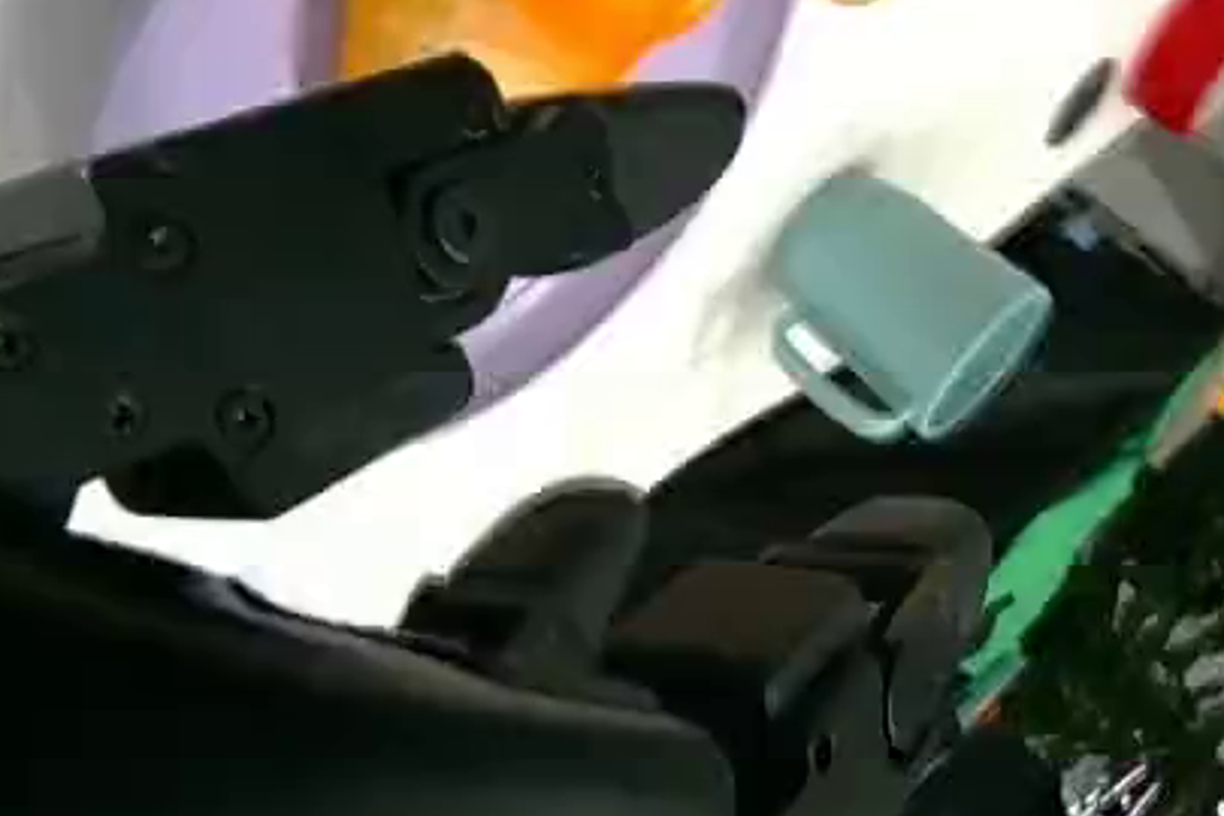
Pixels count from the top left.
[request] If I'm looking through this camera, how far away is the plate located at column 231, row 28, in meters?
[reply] Roughly 0.222m.
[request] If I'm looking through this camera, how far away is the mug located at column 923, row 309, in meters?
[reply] Roughly 0.464m.
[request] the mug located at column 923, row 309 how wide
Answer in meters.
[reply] Roughly 0.116m.
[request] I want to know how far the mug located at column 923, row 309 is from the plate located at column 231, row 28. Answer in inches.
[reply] Roughly 11.5in.
